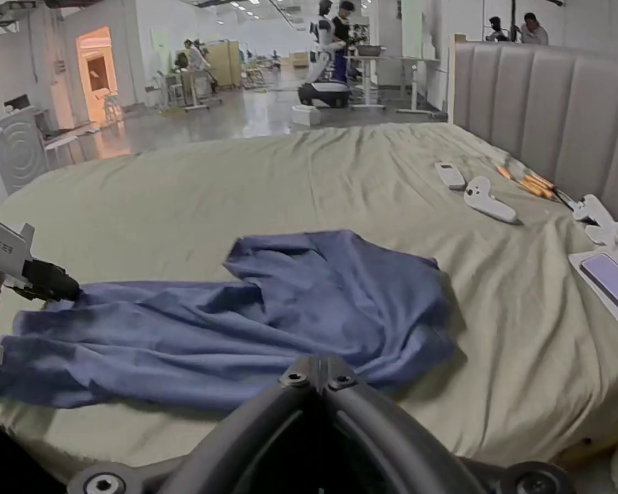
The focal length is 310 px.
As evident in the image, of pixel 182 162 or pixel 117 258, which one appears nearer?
pixel 117 258

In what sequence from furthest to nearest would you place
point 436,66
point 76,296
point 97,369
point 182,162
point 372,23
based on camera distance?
point 372,23
point 436,66
point 182,162
point 76,296
point 97,369

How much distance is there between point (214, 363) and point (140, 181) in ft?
2.421

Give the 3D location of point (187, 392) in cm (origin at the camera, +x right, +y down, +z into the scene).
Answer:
(-12.3, 14.9, 28.3)

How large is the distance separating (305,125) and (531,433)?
11.063ft

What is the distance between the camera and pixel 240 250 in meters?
0.494

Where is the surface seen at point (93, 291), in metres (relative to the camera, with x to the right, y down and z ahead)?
(-0.337, 0.076, 0.416)

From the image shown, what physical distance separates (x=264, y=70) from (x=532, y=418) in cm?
742.7

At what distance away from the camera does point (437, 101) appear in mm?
3465

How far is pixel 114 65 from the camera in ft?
17.846

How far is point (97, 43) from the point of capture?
514.4 centimetres

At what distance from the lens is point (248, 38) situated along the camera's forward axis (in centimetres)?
614.8

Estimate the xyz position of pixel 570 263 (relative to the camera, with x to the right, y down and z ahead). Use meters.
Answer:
(0.432, 0.037, 0.398)

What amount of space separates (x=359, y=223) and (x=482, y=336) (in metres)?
0.299

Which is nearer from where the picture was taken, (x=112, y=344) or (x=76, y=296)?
(x=112, y=344)

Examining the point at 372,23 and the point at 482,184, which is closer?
the point at 482,184

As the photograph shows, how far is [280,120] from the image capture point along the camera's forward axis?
12.224 ft

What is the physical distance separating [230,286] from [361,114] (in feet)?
12.264

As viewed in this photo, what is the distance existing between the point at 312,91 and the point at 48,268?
4.066 m

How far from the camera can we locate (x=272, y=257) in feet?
1.549

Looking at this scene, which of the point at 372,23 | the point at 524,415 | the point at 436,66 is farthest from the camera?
the point at 372,23

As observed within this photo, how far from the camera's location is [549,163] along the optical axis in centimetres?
61.9

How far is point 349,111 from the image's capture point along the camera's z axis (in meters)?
3.800
